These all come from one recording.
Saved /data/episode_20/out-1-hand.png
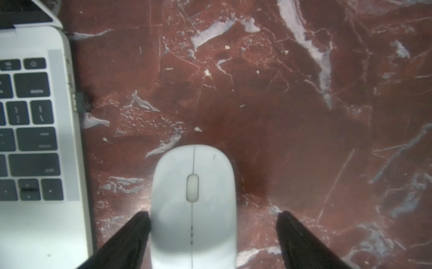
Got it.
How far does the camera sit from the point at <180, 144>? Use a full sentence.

Relative to the camera, the point at <180, 144> sits at a depth of 4.7 in.

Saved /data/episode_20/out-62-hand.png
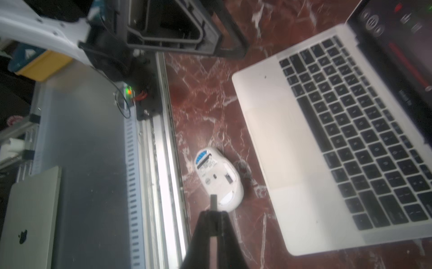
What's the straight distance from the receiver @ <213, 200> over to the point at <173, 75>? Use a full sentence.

A straight line from the receiver @ <213, 200> to the point at <173, 75> would be 14.0 in long.

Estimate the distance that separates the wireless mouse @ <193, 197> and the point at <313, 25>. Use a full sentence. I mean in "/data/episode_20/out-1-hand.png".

Taking depth into account, the wireless mouse @ <193, 197> and the point at <313, 25> are 5.4 in apart.

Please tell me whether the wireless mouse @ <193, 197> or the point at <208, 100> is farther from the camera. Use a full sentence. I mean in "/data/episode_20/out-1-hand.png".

From the camera's viewpoint, the farther of the wireless mouse @ <193, 197> and the point at <208, 100> is the point at <208, 100>.

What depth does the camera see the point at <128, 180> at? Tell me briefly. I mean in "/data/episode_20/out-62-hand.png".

The depth at the point at <128, 180> is 13.9 in.

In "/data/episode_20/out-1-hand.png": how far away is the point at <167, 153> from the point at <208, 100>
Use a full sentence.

The point at <208, 100> and the point at <167, 153> are 1.8 in apart.

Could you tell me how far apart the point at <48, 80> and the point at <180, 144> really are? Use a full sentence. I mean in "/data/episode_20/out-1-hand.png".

The direct distance between the point at <48, 80> and the point at <180, 144> works out to 4.0 in.

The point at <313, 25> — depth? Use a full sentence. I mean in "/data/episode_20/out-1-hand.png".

Looking through the camera, the point at <313, 25> is about 4.2 in away.

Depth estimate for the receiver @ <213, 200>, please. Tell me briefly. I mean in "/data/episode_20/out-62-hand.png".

The receiver @ <213, 200> sits 4.1 in from the camera.

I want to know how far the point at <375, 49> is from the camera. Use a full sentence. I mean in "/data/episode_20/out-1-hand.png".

The point at <375, 49> appears at a camera distance of 4.2 in.

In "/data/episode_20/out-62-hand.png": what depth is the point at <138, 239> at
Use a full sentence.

The distance from the camera to the point at <138, 239> is 12.1 in.

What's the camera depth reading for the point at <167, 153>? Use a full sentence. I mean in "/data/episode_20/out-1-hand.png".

The estimated depth of the point at <167, 153> from the camera is 4.2 in.

